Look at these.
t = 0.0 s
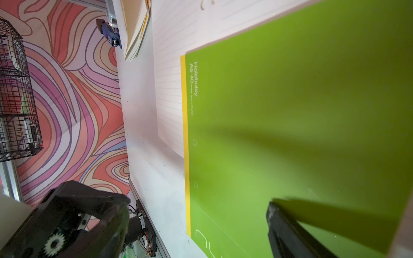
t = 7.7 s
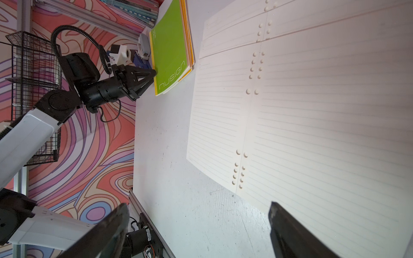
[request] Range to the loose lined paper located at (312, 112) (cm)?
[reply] roughly 15.9 cm
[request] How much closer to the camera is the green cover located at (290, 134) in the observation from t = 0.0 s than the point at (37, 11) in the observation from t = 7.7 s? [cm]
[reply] 44.7 cm
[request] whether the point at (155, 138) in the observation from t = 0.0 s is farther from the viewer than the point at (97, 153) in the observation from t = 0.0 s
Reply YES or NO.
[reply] NO
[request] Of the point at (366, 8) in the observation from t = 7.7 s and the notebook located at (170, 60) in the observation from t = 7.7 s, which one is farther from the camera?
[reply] the notebook located at (170, 60) in the observation from t = 7.7 s
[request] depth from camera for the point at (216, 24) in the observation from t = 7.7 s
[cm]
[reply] roughly 28.1 cm
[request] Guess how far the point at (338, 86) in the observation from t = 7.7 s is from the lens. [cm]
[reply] roughly 14.4 cm
